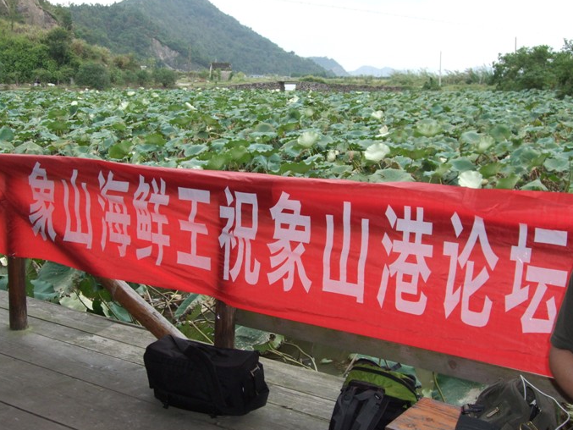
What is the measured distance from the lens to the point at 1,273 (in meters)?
4.09

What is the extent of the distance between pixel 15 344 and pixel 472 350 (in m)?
2.07

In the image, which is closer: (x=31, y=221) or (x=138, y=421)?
(x=138, y=421)

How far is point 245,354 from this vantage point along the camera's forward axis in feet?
7.22

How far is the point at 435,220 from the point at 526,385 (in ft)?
1.90

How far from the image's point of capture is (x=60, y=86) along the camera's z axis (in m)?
33.6

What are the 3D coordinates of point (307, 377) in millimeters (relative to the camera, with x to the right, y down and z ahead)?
(88, 681, 2496)

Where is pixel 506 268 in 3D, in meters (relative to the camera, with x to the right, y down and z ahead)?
(0.65, 0.16, 1.76)

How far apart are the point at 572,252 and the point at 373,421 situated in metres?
0.79

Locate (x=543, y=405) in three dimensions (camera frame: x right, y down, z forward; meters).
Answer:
(0.61, 0.45, 1.42)

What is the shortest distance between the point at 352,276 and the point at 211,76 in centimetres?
4828

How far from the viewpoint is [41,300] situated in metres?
3.39

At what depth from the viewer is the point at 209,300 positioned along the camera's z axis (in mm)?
3531

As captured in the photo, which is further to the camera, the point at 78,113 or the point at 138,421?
the point at 78,113

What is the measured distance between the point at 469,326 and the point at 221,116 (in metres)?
9.71

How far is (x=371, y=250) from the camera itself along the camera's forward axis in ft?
6.44

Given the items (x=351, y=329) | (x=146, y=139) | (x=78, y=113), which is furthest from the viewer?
(x=78, y=113)

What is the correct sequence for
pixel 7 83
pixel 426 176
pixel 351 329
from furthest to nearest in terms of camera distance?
pixel 7 83 → pixel 426 176 → pixel 351 329

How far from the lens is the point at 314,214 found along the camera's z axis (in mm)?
2061

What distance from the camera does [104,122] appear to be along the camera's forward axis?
33.5 ft

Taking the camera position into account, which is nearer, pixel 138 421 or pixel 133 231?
pixel 138 421

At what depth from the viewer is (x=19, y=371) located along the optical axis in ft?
8.30

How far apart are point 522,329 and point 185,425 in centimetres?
119
